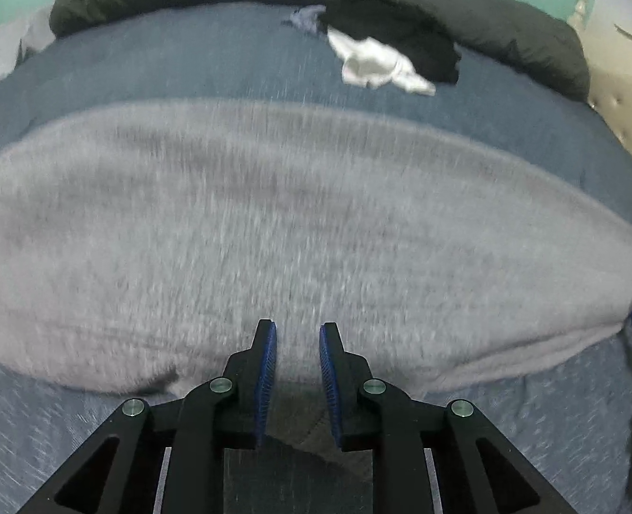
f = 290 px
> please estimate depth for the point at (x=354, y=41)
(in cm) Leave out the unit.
36.5
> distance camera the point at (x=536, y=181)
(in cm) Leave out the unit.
22.8
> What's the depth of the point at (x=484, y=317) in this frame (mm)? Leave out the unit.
141
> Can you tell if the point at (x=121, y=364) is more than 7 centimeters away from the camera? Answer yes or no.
yes
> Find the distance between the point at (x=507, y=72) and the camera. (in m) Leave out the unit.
0.575
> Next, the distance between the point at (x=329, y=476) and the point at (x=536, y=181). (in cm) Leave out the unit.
30.6
